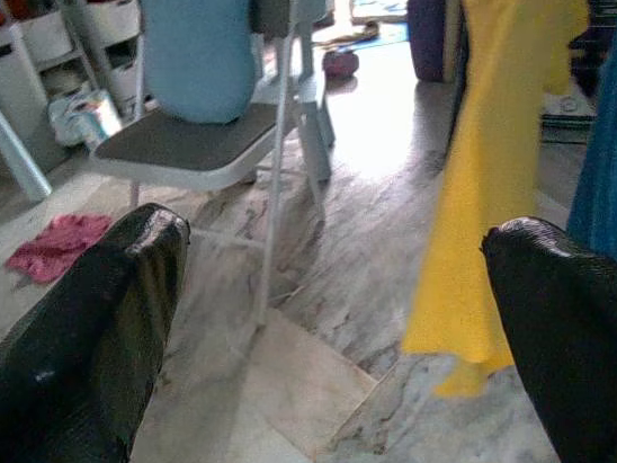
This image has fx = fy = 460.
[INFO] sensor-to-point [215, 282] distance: 116.8cm
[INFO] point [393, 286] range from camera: 111.1cm
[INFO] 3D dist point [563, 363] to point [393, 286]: 105.1cm
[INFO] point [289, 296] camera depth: 111.3cm
